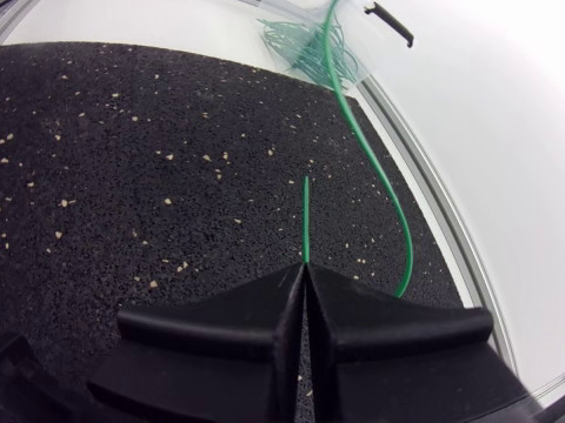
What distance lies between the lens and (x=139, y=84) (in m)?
0.21

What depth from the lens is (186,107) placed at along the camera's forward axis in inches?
8.93

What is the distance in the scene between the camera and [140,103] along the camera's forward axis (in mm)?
200

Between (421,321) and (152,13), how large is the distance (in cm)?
47.1

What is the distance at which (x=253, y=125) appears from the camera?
0.26 metres

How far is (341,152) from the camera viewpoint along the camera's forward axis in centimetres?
33.2

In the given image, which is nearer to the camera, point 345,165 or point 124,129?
point 124,129

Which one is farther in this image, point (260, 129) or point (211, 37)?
point (211, 37)

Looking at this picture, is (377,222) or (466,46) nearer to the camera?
(377,222)

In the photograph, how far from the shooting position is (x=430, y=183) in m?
0.45

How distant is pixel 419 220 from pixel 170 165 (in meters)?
0.34

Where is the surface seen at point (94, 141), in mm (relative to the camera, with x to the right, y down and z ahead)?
(-143, -50, 161)

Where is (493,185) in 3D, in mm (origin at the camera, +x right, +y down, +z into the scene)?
(381, -44, 374)

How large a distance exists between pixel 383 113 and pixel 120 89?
48.6 centimetres

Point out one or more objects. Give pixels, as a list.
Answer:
- tie [383,174]

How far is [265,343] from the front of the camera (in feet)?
0.13

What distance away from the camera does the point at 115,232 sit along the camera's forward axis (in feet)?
0.48

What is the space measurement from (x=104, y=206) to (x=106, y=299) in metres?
0.06
